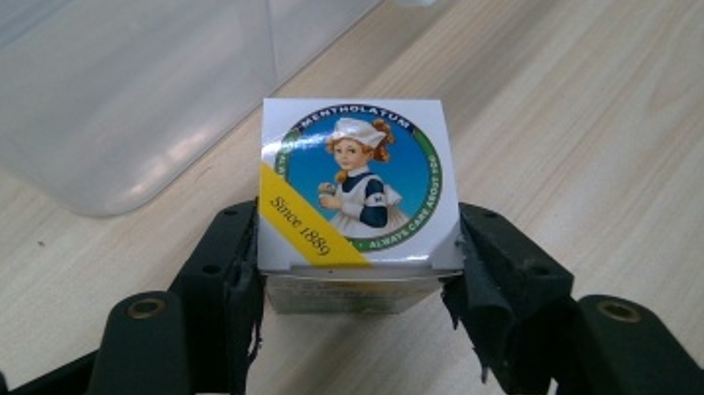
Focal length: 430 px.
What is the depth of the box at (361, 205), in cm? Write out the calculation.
True span ≈ 3.9 cm
Edge pixels: (260, 205), (457, 205)
Span in the image = 457 − 260 = 197 px
Depth = focal length × true span / span in the image = 430 × 3.9 / 197 = 8.5 cm
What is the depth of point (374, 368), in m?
0.146
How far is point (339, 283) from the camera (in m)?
0.086
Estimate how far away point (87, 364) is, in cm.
6.9
